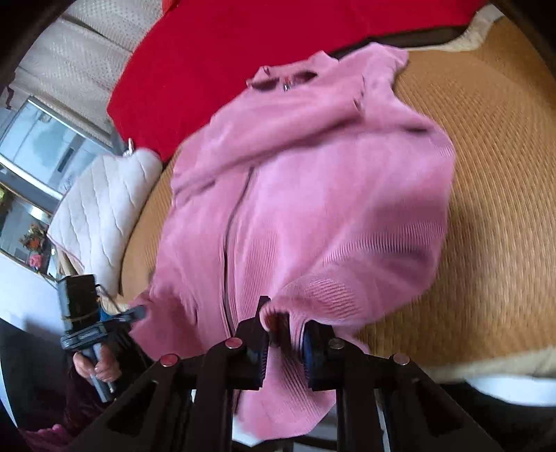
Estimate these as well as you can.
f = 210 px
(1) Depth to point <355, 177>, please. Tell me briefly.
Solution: Approximately 16.3 cm.
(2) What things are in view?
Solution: A pink garment on a tan surface, a white quilted cushion, red fabric, black gripper jaws and a hand holding a black device.
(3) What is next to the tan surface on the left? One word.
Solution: Cushion
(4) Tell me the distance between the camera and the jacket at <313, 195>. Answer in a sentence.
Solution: The depth is 18.0 cm.
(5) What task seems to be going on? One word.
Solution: Folding
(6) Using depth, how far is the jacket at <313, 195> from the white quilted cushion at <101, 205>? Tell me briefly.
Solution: Roughly 79.1 cm.
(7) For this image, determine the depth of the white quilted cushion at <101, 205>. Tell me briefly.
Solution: Somewhere near 56.3 cm.
